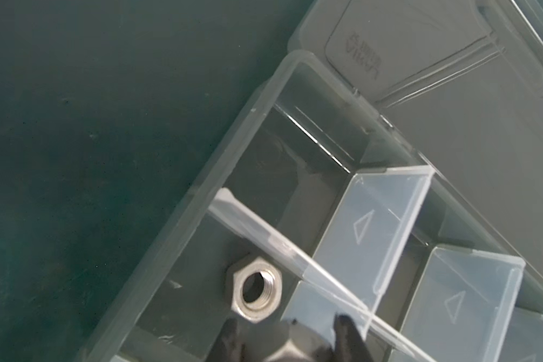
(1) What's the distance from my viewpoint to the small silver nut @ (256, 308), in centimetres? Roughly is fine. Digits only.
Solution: 16
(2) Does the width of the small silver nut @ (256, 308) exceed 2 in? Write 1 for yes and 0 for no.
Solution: 0
